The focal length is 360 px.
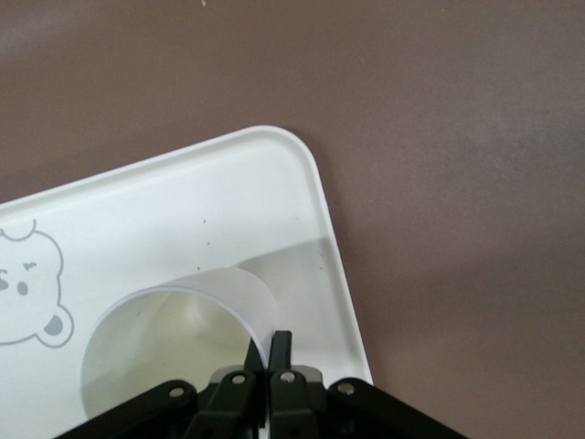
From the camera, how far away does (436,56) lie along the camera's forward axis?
0.206 metres

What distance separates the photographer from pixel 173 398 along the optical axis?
0.105 m

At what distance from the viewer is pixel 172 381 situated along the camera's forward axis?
11.2 centimetres

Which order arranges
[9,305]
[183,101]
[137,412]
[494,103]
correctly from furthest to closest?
[9,305] > [183,101] > [494,103] > [137,412]

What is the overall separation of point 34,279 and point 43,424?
4.08 inches

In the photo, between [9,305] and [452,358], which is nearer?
[452,358]

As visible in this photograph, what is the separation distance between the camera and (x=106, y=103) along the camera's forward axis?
9.18 inches

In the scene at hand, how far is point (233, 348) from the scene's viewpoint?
210 mm

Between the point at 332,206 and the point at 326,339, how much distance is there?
8.3cm

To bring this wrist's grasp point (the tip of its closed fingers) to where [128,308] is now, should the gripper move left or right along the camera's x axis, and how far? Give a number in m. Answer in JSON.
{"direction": "left", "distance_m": 0.061}

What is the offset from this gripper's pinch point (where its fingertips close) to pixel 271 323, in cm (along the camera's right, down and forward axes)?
(0.0, -1.2, 0.1)

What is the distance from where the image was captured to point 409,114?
0.688 feet

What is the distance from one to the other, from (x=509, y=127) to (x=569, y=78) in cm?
4.1

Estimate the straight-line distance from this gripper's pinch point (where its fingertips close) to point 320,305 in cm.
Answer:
6.1

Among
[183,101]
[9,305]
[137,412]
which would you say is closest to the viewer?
[137,412]

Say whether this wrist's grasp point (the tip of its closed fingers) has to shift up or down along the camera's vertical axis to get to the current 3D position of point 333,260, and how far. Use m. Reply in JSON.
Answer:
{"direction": "up", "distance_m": 0.036}

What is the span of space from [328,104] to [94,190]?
0.163 meters

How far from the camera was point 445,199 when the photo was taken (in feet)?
0.687

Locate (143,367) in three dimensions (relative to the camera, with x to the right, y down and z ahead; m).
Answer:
(-0.071, 0.068, 0.164)

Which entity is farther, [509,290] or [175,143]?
[175,143]

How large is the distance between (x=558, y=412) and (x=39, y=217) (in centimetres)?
35.1

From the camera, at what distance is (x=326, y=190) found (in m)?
0.218

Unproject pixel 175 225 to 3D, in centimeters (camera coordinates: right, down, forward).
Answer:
(-7.7, 0.3, 22.9)

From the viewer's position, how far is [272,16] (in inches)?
8.55

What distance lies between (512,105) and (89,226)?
0.276 m

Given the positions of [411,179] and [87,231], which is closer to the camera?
[411,179]

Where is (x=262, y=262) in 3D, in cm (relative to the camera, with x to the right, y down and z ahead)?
(-2.0, 2.6, 22.2)
